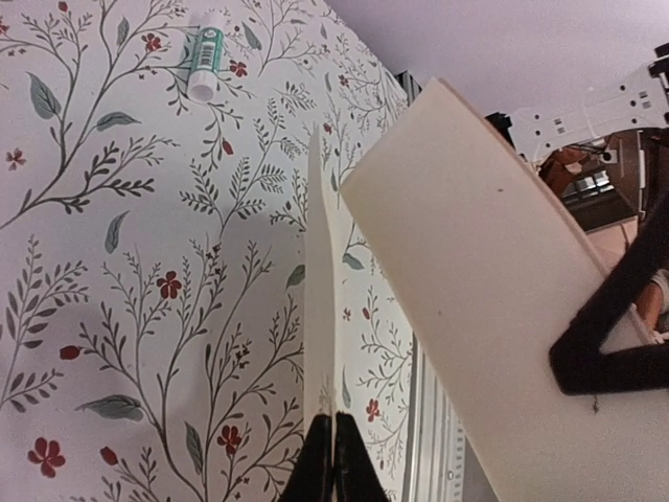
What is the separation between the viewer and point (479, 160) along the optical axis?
0.103 m

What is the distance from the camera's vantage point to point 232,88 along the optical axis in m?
0.240

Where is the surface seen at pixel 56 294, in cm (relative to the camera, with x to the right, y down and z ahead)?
(-12.0, 2.1, 12.3)

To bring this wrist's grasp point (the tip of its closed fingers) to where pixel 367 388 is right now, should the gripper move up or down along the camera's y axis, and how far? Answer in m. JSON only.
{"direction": "down", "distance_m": 0.060}

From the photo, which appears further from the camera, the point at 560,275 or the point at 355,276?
the point at 355,276

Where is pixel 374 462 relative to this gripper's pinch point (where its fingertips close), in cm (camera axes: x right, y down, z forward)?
(3.4, 11.9, 15.2)

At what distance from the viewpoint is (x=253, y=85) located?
25.9cm

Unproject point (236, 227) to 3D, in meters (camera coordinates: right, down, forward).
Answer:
(-0.058, -0.012, 0.213)

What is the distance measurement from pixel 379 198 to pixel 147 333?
4.88 inches

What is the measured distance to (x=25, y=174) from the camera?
0.121 meters

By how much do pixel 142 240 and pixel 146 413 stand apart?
86 mm

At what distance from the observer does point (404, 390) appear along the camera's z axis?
0.302m

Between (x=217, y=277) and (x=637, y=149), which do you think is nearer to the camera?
(x=217, y=277)

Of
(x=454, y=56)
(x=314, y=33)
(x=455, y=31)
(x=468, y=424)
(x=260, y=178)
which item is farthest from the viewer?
(x=454, y=56)

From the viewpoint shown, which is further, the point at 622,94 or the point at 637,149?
the point at 637,149

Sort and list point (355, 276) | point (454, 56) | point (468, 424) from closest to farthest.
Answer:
point (468, 424)
point (355, 276)
point (454, 56)

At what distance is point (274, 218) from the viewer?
0.240m

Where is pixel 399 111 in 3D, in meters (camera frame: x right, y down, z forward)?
(0.098, -0.195, 0.485)

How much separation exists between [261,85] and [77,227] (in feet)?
0.617

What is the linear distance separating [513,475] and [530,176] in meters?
0.095

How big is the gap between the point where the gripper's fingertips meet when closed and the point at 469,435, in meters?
0.048

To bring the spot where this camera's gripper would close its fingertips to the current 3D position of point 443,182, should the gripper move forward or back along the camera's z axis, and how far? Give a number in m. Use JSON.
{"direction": "forward", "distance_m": 0.019}

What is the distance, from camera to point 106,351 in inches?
5.28

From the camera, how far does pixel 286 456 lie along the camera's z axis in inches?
7.50

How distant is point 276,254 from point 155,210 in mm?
86

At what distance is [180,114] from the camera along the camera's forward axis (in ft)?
0.656

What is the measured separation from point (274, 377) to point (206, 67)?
19.9 centimetres
